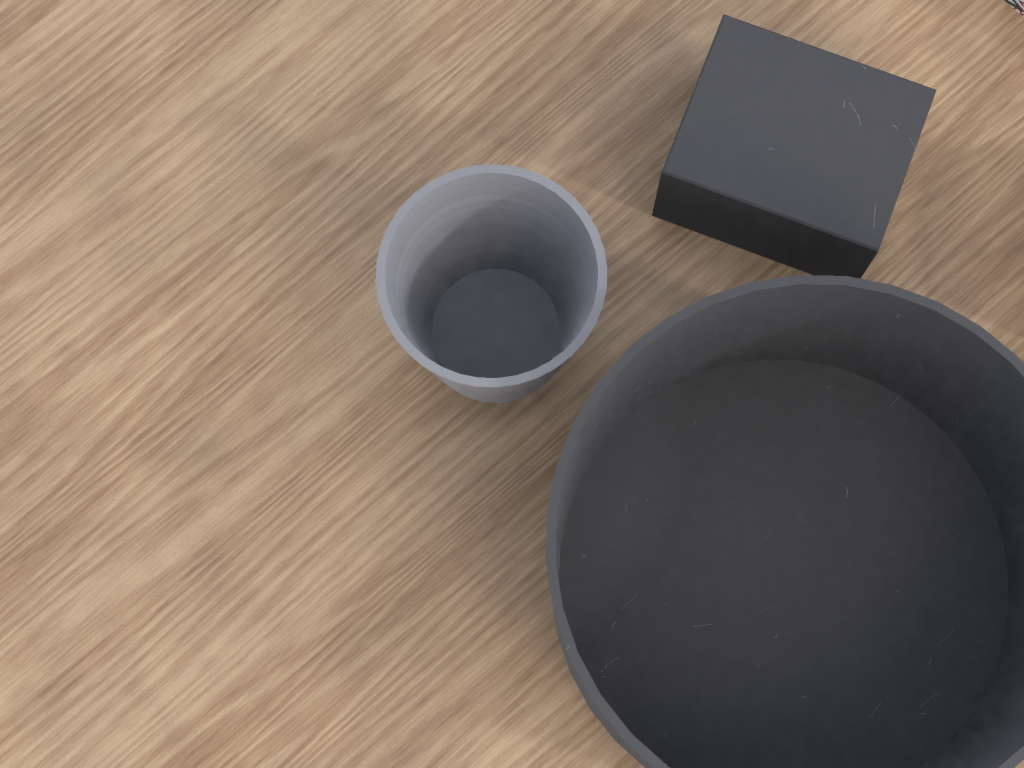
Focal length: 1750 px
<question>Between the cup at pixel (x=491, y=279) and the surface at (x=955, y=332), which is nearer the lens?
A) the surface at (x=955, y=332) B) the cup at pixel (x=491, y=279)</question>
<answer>A</answer>
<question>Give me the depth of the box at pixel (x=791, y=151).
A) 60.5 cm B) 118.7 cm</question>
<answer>A</answer>
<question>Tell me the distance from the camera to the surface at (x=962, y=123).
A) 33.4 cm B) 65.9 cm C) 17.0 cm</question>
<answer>B</answer>
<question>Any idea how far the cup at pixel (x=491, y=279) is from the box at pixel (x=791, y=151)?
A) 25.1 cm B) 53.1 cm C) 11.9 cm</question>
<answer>C</answer>
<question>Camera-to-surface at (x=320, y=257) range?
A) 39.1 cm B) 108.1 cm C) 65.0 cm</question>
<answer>C</answer>
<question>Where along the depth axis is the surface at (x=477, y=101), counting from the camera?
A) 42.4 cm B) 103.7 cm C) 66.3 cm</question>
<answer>C</answer>
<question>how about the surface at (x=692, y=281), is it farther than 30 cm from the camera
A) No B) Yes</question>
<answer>B</answer>
